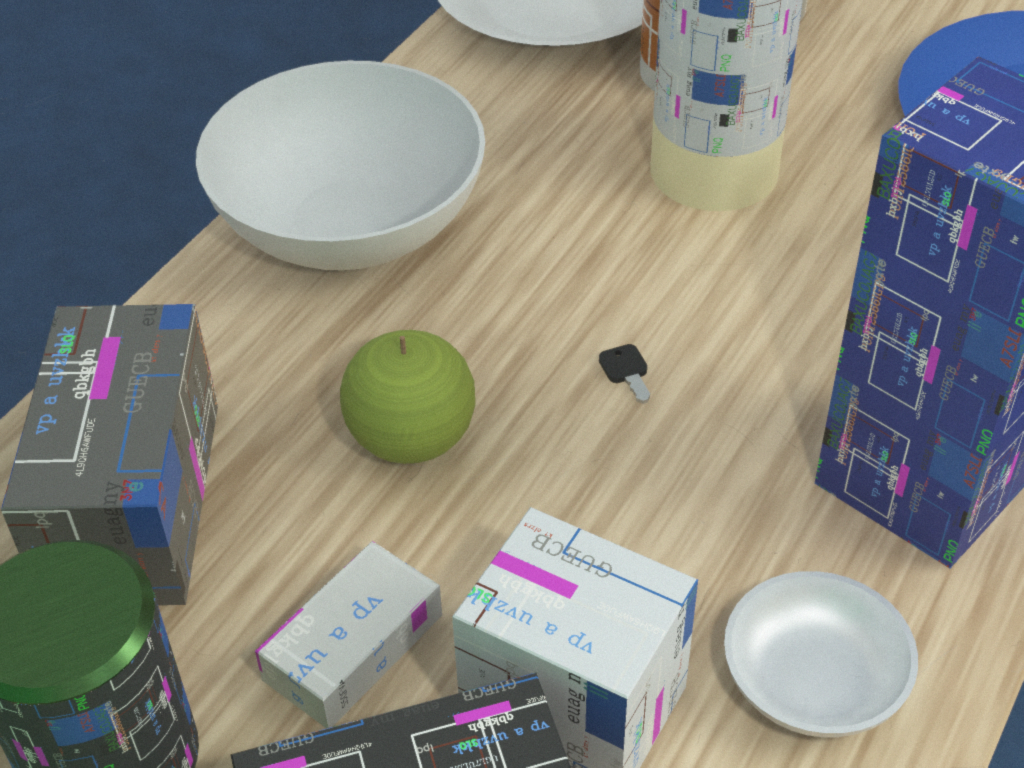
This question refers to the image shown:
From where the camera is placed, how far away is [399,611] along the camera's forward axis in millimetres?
683

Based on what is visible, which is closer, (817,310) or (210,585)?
(210,585)

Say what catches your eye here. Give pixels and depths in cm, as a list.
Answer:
- key (626, 369): 81.0 cm
- bowl (821, 653): 68.8 cm

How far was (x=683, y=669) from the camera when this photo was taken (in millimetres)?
663

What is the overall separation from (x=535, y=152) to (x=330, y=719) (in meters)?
0.41

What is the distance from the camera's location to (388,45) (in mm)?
2212

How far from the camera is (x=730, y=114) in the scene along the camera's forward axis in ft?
2.79

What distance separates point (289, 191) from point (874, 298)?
15.26 inches

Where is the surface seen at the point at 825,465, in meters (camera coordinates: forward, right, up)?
(0.745, 0.150, -0.039)

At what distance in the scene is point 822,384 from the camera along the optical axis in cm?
80.5

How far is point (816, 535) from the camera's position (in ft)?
2.42

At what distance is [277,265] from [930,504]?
383 mm

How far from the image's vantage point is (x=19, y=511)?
66.5 cm

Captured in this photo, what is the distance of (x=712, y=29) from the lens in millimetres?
813

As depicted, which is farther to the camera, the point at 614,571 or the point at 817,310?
the point at 817,310

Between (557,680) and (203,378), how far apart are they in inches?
10.32

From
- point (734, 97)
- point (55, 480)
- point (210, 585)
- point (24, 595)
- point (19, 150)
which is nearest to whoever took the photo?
point (24, 595)

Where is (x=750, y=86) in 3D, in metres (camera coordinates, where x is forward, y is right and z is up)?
(0.838, 0.129, 0.160)
